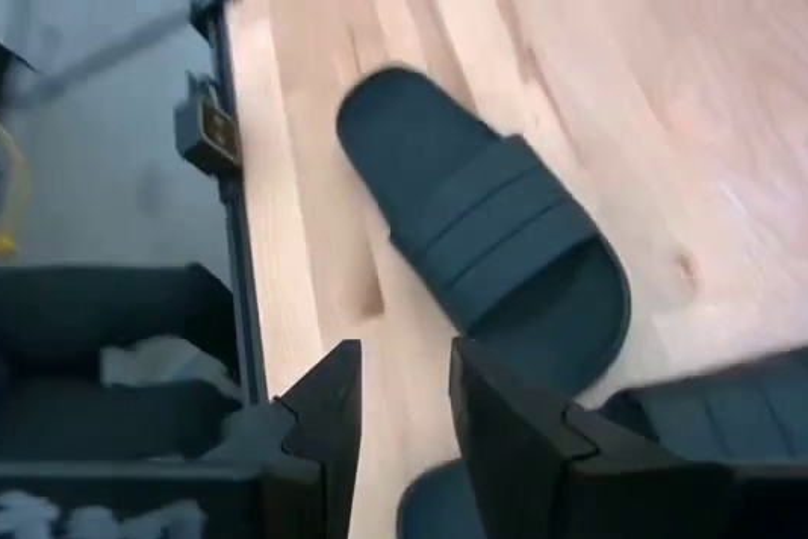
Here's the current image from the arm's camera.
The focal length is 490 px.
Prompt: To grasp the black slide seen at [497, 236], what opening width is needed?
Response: 0.080 m.

